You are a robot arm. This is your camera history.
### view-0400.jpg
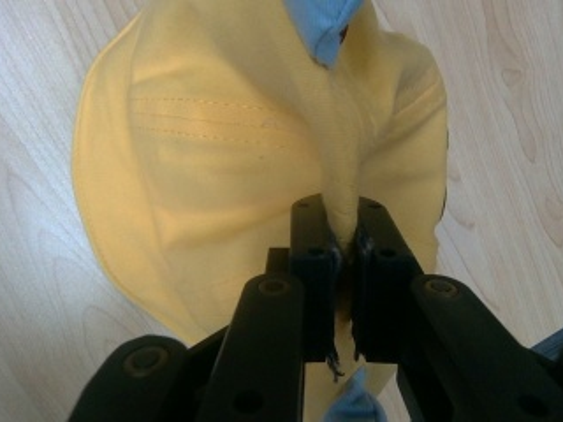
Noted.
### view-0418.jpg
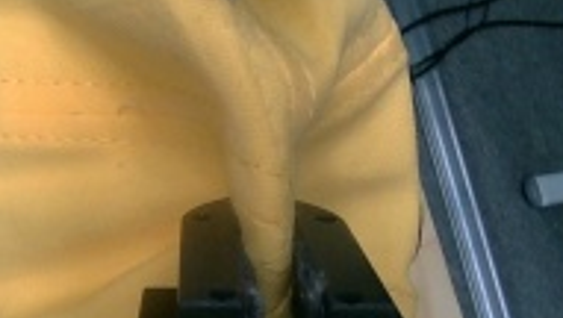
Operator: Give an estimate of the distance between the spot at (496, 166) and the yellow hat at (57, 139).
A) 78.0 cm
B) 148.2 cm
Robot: B
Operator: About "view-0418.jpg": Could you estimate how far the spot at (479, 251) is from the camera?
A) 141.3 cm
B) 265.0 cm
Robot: A
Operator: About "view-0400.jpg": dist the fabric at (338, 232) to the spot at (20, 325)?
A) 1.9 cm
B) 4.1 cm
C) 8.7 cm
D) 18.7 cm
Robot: D
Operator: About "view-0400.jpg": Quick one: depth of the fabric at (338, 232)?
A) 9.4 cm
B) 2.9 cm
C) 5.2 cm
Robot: A
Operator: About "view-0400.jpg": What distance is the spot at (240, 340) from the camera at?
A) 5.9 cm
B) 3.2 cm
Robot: A
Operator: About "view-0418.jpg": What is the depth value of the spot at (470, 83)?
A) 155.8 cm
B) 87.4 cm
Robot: A
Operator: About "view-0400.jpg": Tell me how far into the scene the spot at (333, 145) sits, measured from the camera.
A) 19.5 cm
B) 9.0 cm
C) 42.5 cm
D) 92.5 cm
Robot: B
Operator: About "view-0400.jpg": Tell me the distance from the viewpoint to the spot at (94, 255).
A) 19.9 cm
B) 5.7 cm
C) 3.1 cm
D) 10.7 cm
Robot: A
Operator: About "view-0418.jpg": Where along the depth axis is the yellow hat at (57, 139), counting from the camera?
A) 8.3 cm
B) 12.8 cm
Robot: B
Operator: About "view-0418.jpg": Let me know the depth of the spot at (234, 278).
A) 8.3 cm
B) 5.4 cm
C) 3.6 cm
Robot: A
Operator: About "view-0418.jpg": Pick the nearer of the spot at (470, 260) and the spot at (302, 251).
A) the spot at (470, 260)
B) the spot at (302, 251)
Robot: B
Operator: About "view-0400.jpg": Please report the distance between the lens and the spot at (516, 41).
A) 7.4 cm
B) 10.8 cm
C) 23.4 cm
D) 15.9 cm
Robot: C
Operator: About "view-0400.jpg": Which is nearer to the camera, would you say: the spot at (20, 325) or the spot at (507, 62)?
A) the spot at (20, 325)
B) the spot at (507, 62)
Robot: A
